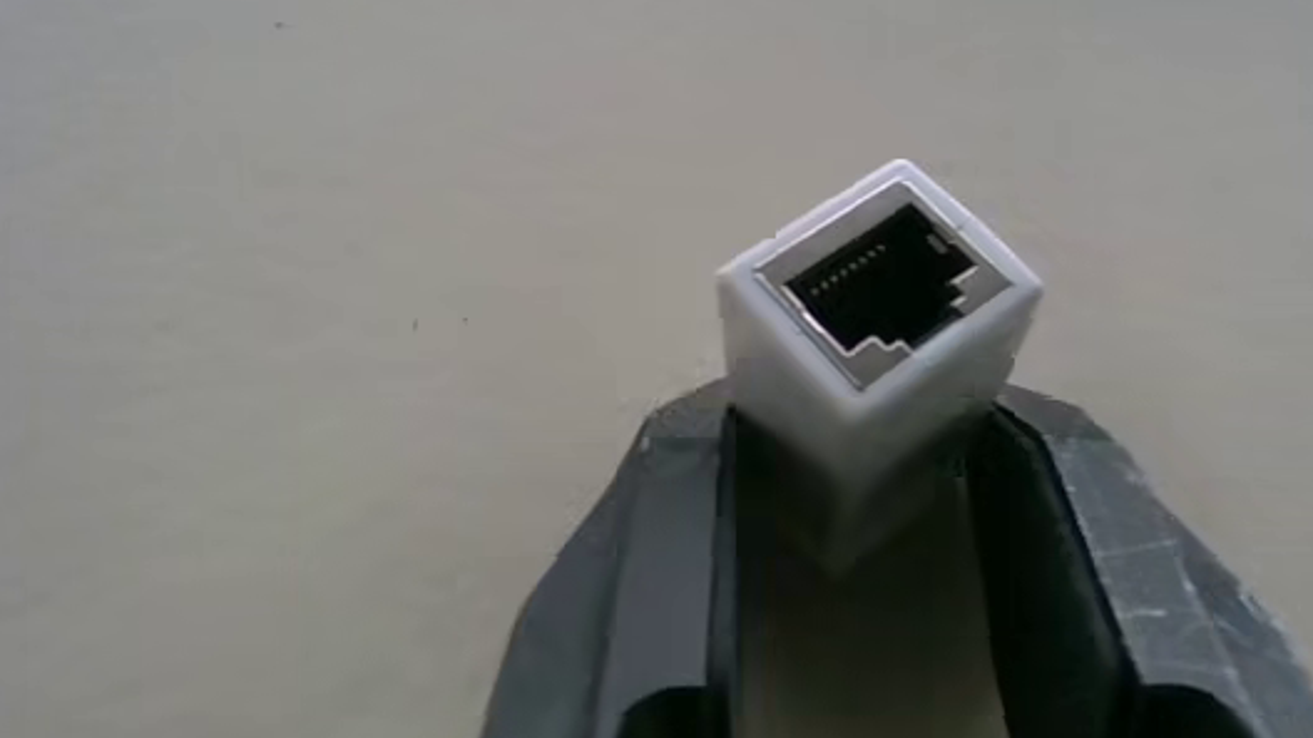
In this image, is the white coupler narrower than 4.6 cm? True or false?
true
